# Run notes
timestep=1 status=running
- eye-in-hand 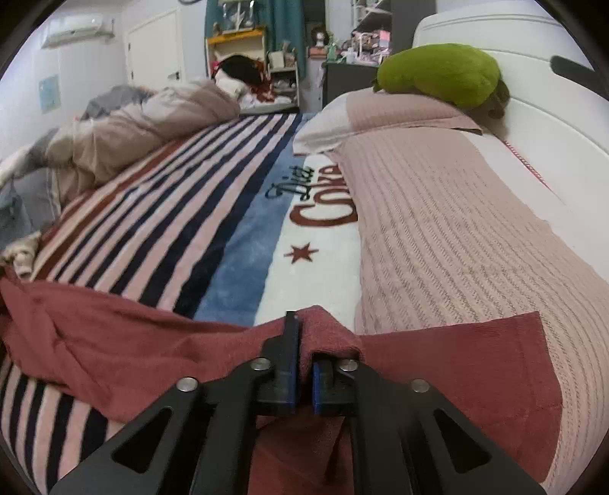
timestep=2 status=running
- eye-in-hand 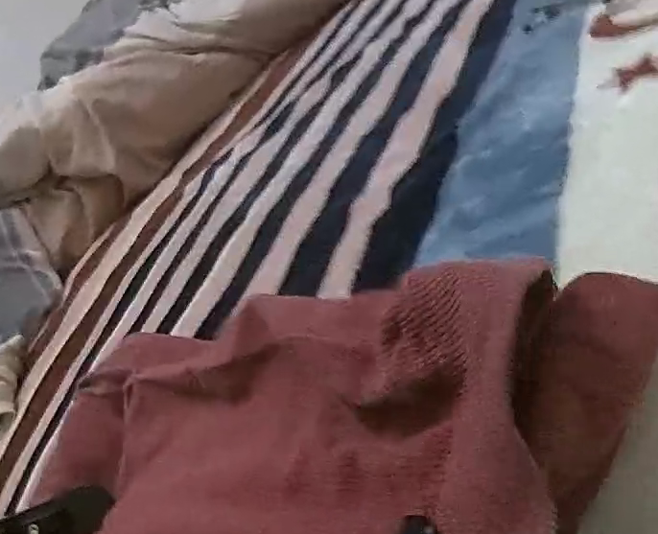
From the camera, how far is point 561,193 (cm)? 21.7 centimetres
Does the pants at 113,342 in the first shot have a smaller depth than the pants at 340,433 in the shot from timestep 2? No
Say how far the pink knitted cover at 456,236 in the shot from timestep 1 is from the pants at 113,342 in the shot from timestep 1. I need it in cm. 37.5 centimetres
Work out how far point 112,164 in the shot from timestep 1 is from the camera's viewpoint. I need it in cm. 55.0 centimetres
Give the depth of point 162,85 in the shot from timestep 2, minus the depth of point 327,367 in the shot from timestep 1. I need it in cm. 77.8 centimetres
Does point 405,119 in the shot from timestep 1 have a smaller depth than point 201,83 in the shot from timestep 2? Yes
